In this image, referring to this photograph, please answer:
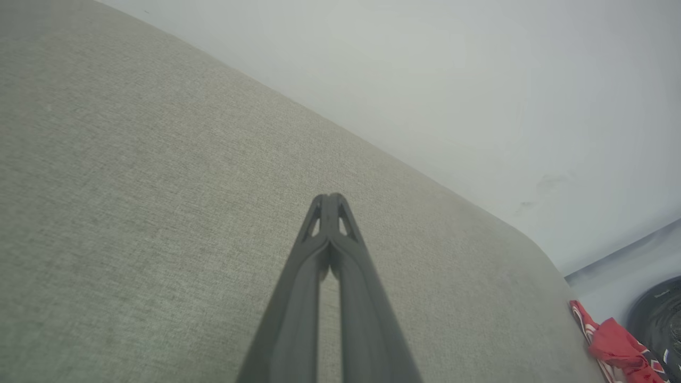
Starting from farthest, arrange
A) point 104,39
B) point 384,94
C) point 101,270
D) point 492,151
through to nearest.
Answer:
point 492,151 → point 384,94 → point 104,39 → point 101,270

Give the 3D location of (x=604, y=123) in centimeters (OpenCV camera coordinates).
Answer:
(68.1, -14.9, 62.8)

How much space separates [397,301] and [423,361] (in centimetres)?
5.1

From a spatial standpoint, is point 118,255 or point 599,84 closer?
point 118,255

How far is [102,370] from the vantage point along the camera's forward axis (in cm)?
11.8

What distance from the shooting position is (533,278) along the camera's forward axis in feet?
1.443

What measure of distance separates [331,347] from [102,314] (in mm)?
139

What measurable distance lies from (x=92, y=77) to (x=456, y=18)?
596 millimetres

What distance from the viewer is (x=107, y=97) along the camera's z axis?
8.74 inches

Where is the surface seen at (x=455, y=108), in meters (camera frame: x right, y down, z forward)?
(0.286, -0.180, 0.627)

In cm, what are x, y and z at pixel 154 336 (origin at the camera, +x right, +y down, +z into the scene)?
(-10.0, 8.5, 13.7)

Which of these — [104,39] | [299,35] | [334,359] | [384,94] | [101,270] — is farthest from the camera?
[384,94]

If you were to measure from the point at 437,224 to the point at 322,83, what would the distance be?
16.24 inches

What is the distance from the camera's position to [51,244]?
13.5 centimetres

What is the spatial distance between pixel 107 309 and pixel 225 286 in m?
0.062

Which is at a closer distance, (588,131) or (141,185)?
(141,185)

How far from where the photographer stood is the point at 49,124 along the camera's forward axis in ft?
0.584

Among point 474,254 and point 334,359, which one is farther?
point 474,254

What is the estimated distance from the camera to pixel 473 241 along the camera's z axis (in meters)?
0.404

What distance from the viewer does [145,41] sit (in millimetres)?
325

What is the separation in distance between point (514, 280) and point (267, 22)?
25.91 inches

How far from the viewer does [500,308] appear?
0.316 metres

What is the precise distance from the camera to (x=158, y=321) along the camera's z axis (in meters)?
0.142
